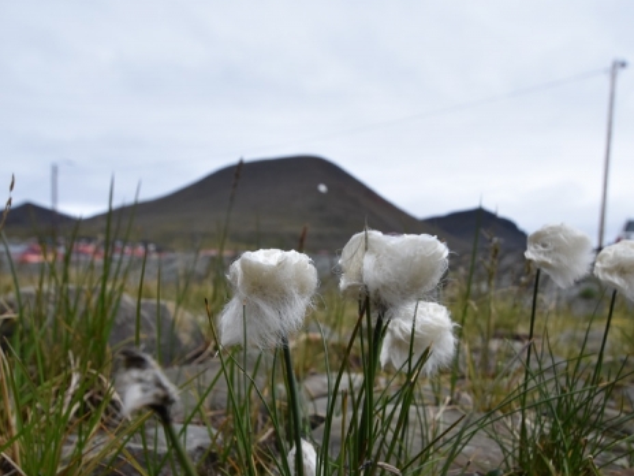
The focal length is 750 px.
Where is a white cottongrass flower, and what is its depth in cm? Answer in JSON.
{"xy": [391, 267], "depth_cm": 30.0}
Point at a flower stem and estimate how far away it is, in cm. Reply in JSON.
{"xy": [528, 367], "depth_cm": 45.8}
